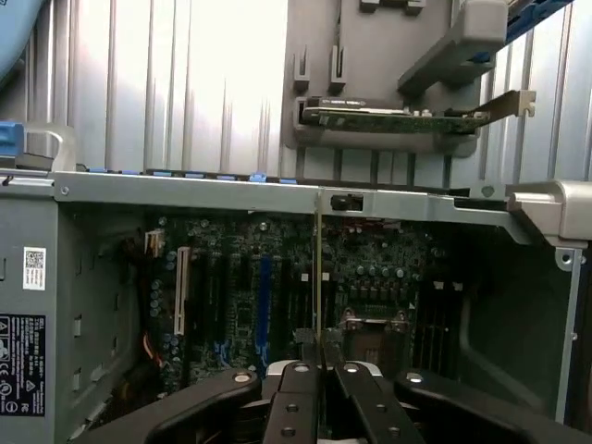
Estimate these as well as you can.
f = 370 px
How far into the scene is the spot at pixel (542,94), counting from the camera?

15.6 inches

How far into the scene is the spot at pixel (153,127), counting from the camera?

14.7 inches

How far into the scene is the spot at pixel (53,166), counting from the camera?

9.2 inches

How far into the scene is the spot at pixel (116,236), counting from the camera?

11.9 inches

